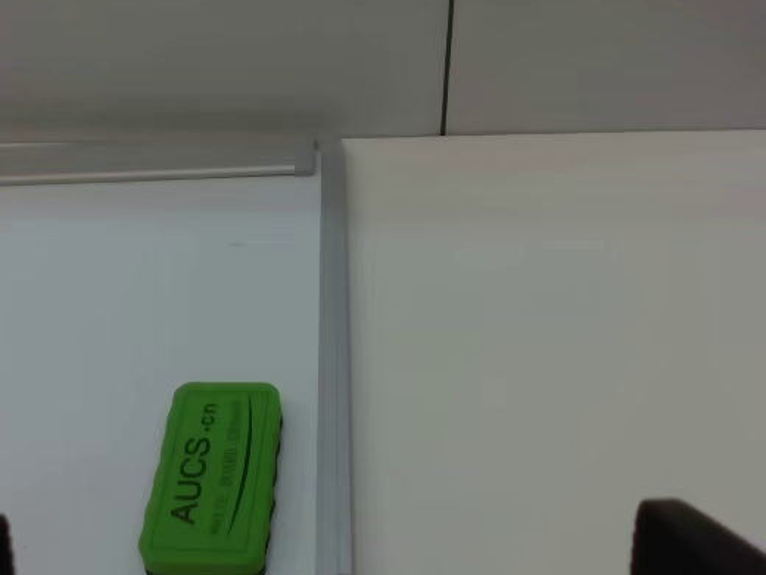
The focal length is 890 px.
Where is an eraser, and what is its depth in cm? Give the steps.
Position in the image: (214, 478)
Edge pixels: (156, 476), (274, 491)
Span in pixels = sqrt((274 - 156)^2 + (491 - 476)^2) = 119 px
True span ≈ 5.7 cm
Depth = focal length * true span / span in pixels = 890 * 5.7 / 119 = 42.6 cm
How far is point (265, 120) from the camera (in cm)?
66.0
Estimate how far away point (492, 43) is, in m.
0.610
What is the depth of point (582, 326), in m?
0.514
